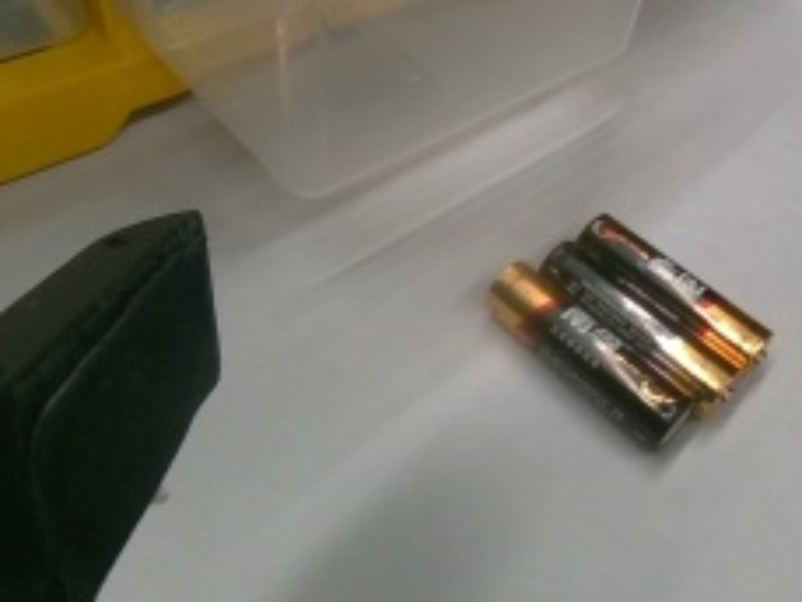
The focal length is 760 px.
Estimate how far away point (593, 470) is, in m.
0.152
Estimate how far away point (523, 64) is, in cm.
18.5
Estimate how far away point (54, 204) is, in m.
0.185
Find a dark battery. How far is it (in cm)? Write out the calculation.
Location: (604, 365)
Opposite edges: (499, 276), (673, 428)
Apparent size = √((673 − 499)² + (428 − 276)²) = 231 px
Actual size ≈ 4.9 cm
Distance = focal length × actual size / apparent size = 760 × 4.9 / 231 = 16.1 cm
